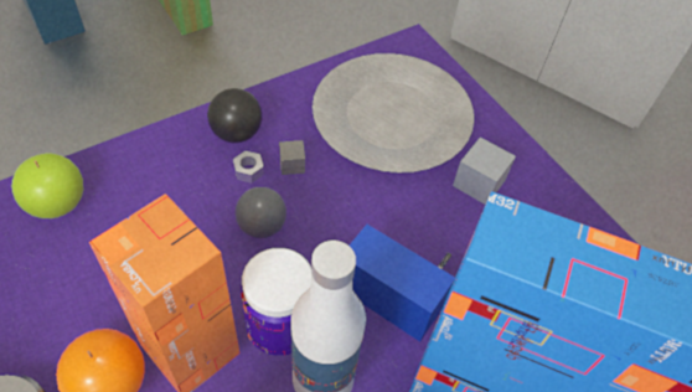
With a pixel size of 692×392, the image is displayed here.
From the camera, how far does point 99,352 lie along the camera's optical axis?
1.827 ft

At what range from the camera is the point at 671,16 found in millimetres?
1573

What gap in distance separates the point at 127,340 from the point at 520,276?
1.231ft

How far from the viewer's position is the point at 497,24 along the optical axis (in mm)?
1887

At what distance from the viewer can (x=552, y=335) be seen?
15.88 inches

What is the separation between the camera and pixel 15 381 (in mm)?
572

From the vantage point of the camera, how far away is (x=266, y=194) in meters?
0.69

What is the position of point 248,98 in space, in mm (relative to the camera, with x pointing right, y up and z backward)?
(-116, 116, -759)

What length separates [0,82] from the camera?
1.81 meters

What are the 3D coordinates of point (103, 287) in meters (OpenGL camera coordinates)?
(-0.257, -0.096, -0.670)

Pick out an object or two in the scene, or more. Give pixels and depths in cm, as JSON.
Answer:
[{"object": "ball", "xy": [261, 212], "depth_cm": 67.6}, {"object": "nut", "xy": [249, 173], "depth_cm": 75.0}, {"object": "plate", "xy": [393, 113], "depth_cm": 83.7}, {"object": "cube", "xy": [292, 158], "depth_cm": 75.2}]

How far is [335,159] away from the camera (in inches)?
31.16

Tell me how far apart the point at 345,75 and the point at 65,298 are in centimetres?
44.6
